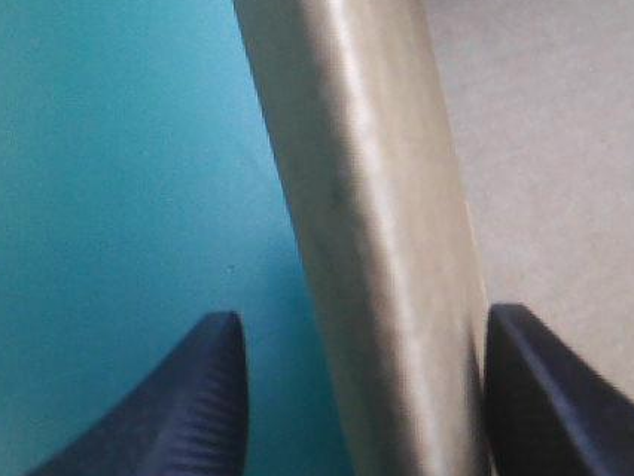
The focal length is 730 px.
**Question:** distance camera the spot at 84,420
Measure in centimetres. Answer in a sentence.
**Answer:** The spot at 84,420 appears at a camera distance of 29.9 cm.

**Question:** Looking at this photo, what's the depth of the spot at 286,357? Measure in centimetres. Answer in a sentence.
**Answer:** The camera is separated from the spot at 286,357 by 30.7 cm.

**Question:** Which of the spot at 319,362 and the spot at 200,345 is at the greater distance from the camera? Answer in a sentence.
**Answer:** Comparing the spot at 200,345 and the spot at 319,362, the more distant object is the spot at 319,362.

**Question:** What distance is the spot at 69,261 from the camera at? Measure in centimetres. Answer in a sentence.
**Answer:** The camera sees the spot at 69,261 at a depth of 30.9 cm.

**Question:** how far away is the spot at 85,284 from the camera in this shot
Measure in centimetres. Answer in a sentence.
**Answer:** The depth at the spot at 85,284 is 30.8 cm.

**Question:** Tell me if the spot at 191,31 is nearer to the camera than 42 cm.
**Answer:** Yes

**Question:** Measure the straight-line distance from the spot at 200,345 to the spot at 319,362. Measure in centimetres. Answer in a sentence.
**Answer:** The spot at 200,345 and the spot at 319,362 sit about 20.7 cm from each other.

